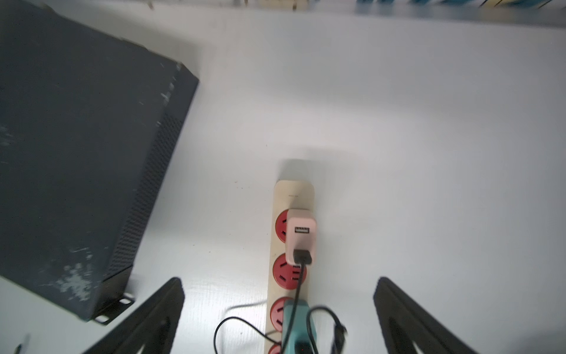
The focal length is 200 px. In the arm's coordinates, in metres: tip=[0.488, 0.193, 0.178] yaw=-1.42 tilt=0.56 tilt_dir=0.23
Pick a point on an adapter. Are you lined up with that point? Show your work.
Adapter: at (301, 223)
Spot straight below the gripper: (283, 245)
Error right in the image: about 0.016 m
Error up in the image: about 0.019 m
Image right, in the arm's axes = (cos(yaw), sin(yaw)) = (cos(-1.42), sin(-1.42)) = (0.150, -0.989)
Image up, in the arm's axes = (-sin(yaw), cos(yaw)) = (0.989, 0.150)
Move = error right * image right + error up * image up = 0.016 * (0.150, -0.989) + 0.019 * (0.989, 0.150) = (0.021, -0.013) m
Target = tip + move = (0.488, 0.193) + (0.021, -0.013) = (0.509, 0.180) m
Distance to move = sqrt(0.021^2 + (-0.013)^2) = 0.025 m
Lined up (within 0.02 m)? 0.025 >= 0.02, so no
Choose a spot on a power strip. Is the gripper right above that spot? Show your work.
Power strip: at (293, 193)
Spot straight below the gripper: (283, 245)
Error right in the image: about 0.009 m
Error up in the image: about 0.042 m
Image right, in the arm's axes = (cos(yaw), sin(yaw)) = (cos(-1.42), sin(-1.42)) = (0.150, -0.989)
Image up, in the arm's axes = (-sin(yaw), cos(yaw)) = (0.989, 0.150)
Move = error right * image right + error up * image up = 0.009 * (0.150, -0.989) + 0.042 * (0.989, 0.150) = (0.043, -0.003) m
Target = tip + move = (0.488, 0.193) + (0.043, -0.003) = (0.531, 0.190) m
Distance to move = sqrt(0.043^2 + (-0.003)^2) = 0.043 m
Lined up (within 0.02 m)? 0.043 >= 0.02, so no
